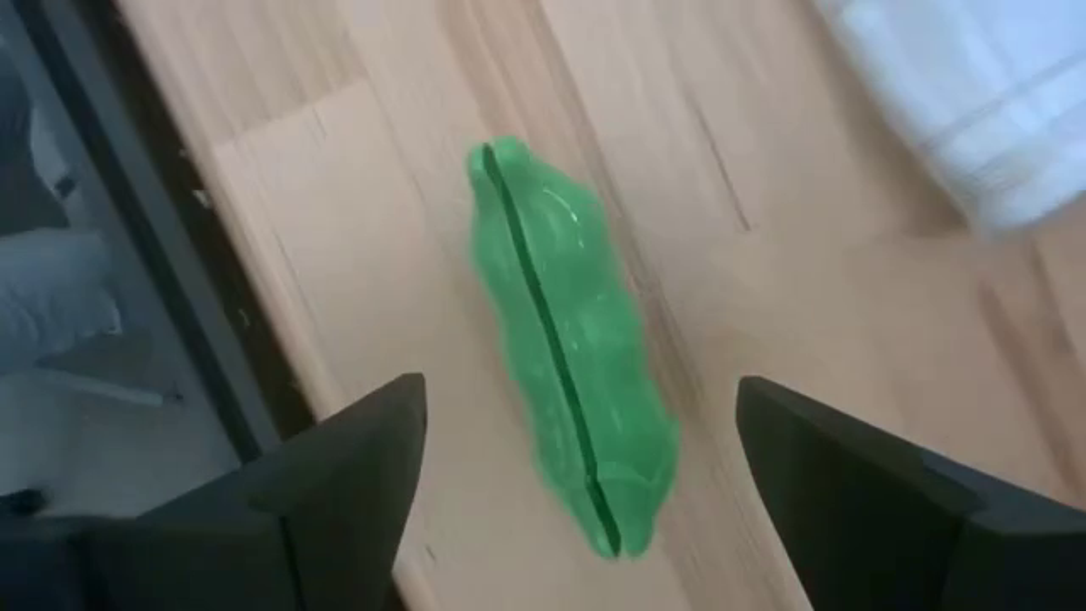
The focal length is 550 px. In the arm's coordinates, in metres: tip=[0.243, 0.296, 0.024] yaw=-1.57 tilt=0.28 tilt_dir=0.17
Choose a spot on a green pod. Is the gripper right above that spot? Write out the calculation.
Green pod: at (604, 426)
Going straight down, the gripper lands at: (593, 393)
Offset right in the image ≈ 0.002 m
Offset up in the image ≈ -0.007 m
Image right, in the arm's axes = (cos(yaw), sin(yaw)) = (cos(-1.57), sin(-1.57)) = (0.001, -1.000)
Image up, in the arm's axes = (-sin(yaw), cos(yaw)) = (1.000, 0.001)
Move = offset right × image right + offset up × image up = 0.002 × (0.001, -1.000) + (-0.007) × (1.000, 0.001) = (-0.007, -0.002) m
Target = tip + move = (0.243, 0.296) + (-0.007, -0.002) = (0.236, 0.294) m
Distance to move = √((-0.007)² + (-0.002)²) = 0.007 m
Lined up (within 0.02 m)? 0.007 < 0.02, so yes
